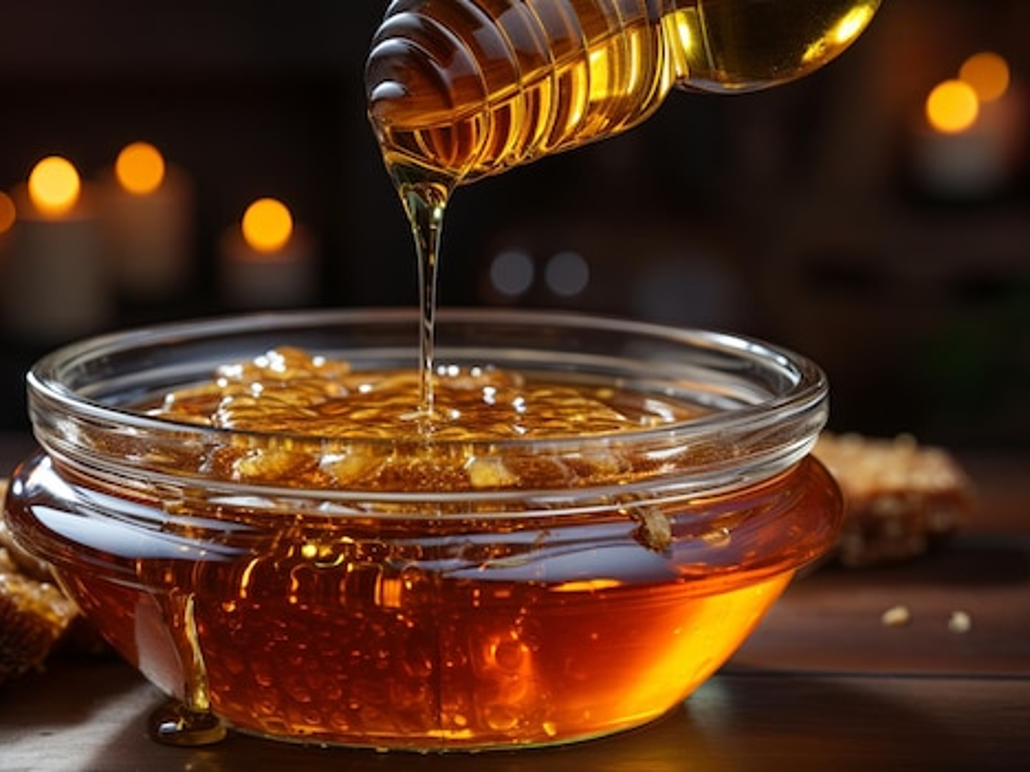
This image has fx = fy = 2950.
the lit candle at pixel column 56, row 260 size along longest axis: 0.1 m
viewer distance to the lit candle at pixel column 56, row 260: 1.8 m
